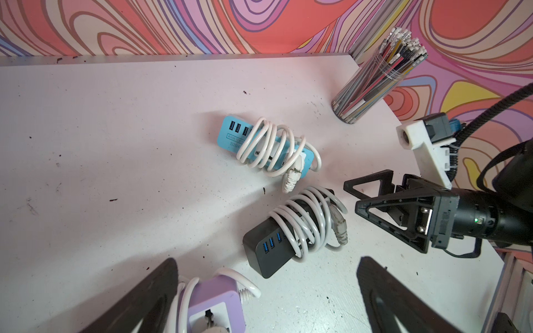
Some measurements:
### To reach the blue power strip near [236, 130], how far do I go left or right, up or down, forward or back?
Left 5 centimeters, up 0 centimeters and forward 22 centimeters

### alignment move for the pencil cup near [376, 78]?
Right 23 centimeters and up 6 centimeters

### Quick check: fingertips to the pencil cup near [376, 78], along the approach axis, how far?
Around 36 centimeters

